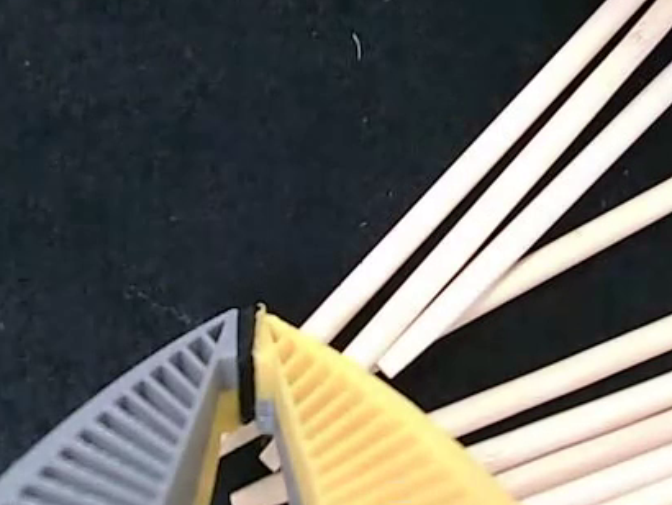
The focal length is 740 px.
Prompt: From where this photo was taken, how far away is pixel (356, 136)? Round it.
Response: Roughly 5 in.

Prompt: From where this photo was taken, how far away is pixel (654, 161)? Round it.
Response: Roughly 6 in.

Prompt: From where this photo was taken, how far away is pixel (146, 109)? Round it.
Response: Roughly 5 in.

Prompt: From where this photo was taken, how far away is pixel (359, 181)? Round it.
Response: Roughly 5 in.

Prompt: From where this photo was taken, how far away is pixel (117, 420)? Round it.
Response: Roughly 4 in.

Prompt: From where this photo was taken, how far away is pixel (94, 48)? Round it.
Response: Roughly 5 in.

